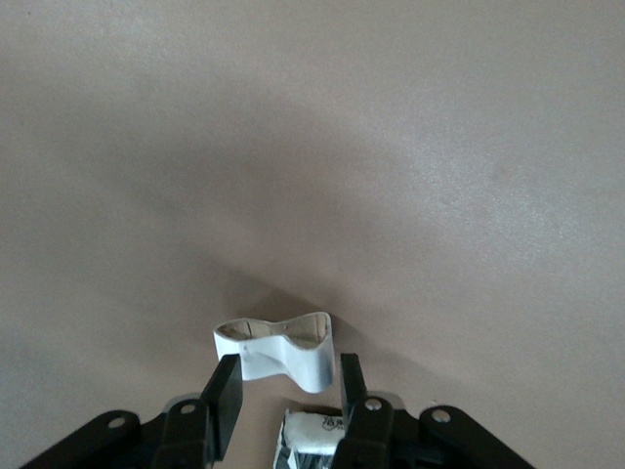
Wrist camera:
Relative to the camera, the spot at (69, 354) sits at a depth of 19.4 cm.
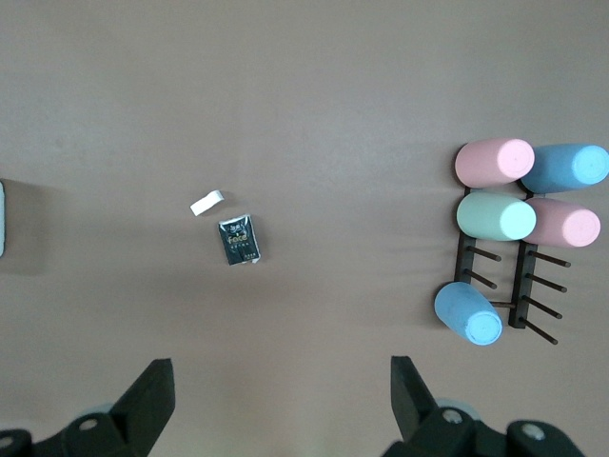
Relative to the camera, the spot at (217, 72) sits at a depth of 59.6 cm.
